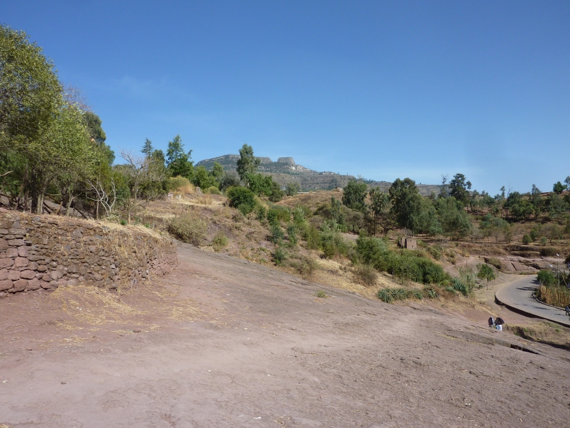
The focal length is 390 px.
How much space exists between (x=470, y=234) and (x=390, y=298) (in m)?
55.6

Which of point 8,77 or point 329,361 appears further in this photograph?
point 8,77

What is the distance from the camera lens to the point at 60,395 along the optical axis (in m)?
4.95

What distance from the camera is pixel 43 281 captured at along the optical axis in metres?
9.01

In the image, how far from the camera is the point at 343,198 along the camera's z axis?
7594 cm

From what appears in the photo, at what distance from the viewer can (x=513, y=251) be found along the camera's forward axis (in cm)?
6669

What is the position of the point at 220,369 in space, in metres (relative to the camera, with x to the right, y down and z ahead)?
(-1.16, 2.80, 7.11)

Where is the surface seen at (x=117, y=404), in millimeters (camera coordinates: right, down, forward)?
(-2107, 2398, 4961)

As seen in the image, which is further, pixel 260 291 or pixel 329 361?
pixel 260 291

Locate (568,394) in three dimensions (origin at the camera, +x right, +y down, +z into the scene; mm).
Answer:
(6233, 3971, 8680)

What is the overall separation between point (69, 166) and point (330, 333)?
1023 cm

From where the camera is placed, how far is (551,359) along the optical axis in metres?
13.2

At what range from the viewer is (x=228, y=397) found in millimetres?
5828

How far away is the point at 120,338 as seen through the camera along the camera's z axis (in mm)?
7832

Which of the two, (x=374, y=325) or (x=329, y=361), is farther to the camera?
(x=374, y=325)

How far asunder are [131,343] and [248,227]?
25.4 metres

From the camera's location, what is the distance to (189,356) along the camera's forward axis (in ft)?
24.7

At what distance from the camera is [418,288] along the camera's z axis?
105 feet

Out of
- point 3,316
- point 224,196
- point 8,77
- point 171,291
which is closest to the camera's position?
point 3,316

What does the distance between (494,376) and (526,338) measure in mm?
14847

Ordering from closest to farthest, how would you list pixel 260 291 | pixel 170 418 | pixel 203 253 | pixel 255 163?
pixel 170 418 → pixel 260 291 → pixel 203 253 → pixel 255 163

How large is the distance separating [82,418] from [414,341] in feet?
34.7

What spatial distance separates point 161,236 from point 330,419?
1141cm
